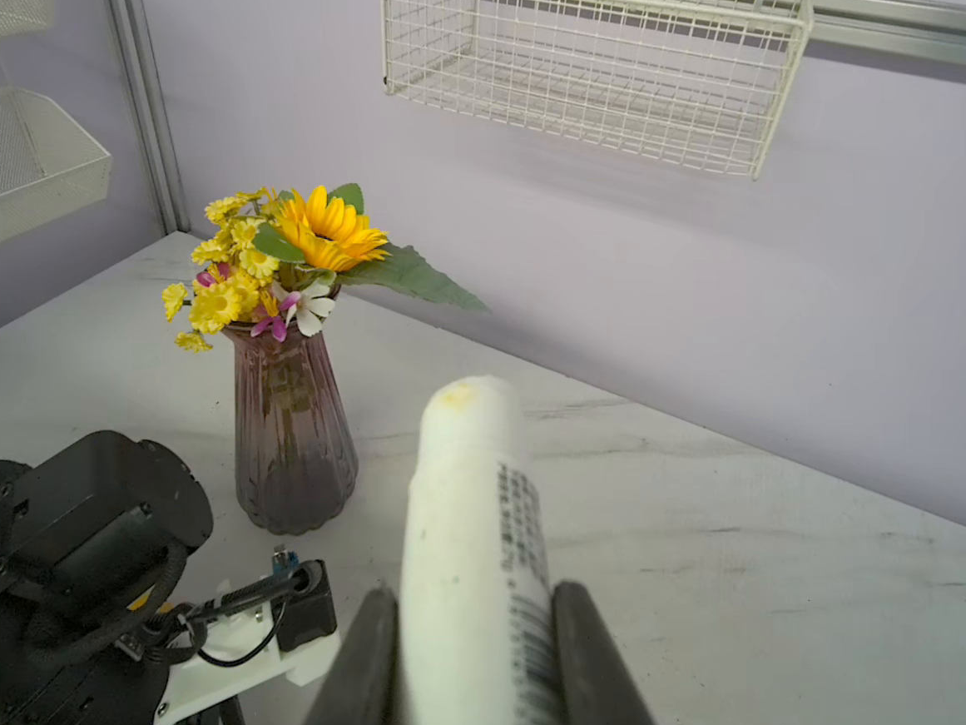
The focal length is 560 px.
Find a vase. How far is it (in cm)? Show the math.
Location: (295, 441)
Edge pixels: (234, 431), (348, 423)
Span in pixels = sqrt((348 - 234)**2 + (431 - 423)**2) = 114 px
Physical span ~ 8.7 cm
Depth = focal length * physical span / span in pixels = 560 * 8.7 / 114 = 42.7 cm
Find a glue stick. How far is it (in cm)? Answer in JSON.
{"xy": [473, 546], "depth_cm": 8.6}
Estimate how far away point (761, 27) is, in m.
0.419
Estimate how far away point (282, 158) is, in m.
0.733
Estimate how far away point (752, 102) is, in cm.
44.8
